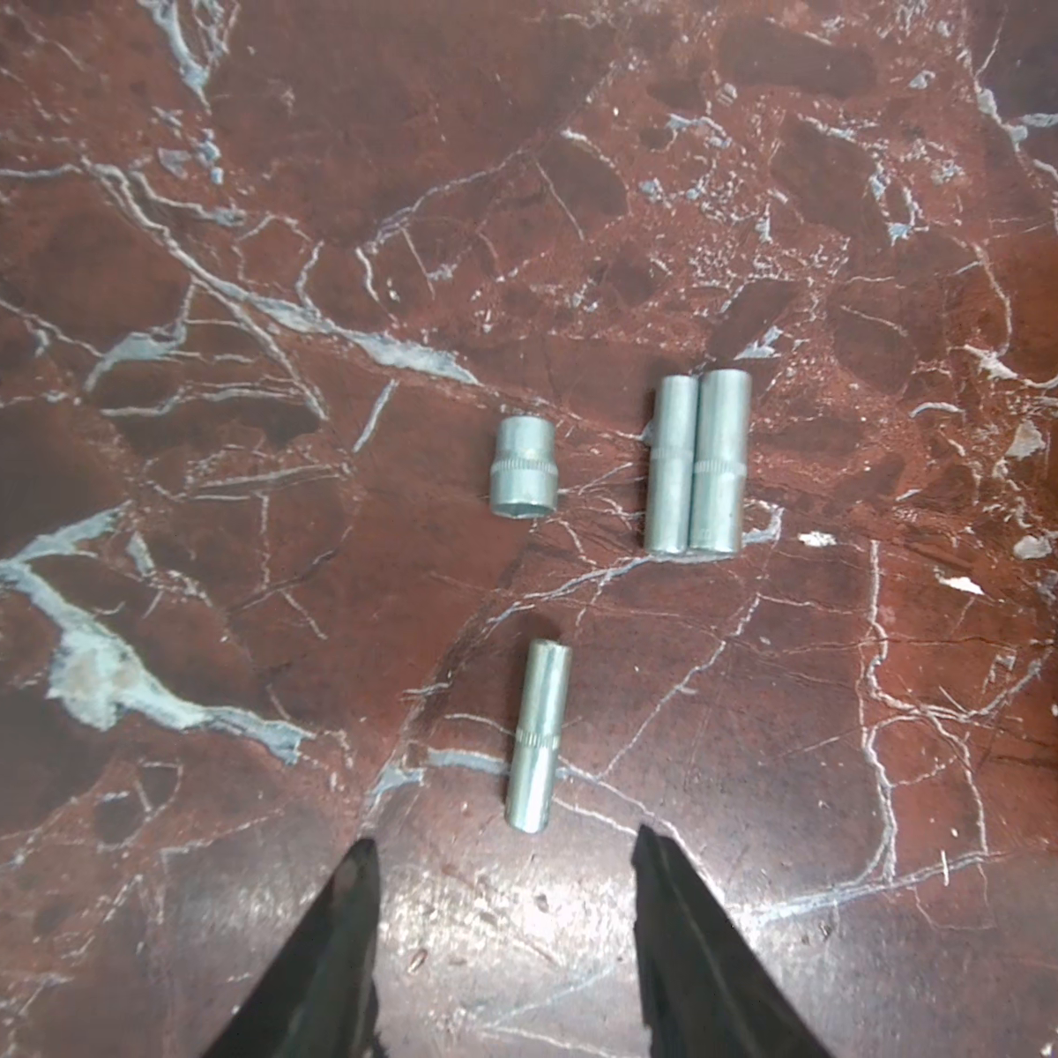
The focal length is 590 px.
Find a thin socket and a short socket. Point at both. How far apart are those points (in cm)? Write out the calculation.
Thin socket: at (535, 738), depth ≈ 15.5 cm
Short socket: at (522, 467), depth ≈ 15.3 cm
Offset in the image plane ≈ 6.6 cm
Depth offset = 15.5 - 15.3 = 0.2 cm
Total distance = sqrt(offset in the image plane^2 + depth offset^2) = sqrt(6.6^2 + 0.2^2) = 6.6 cm
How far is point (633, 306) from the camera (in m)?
0.177
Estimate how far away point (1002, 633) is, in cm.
18.4
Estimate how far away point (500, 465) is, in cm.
15.5
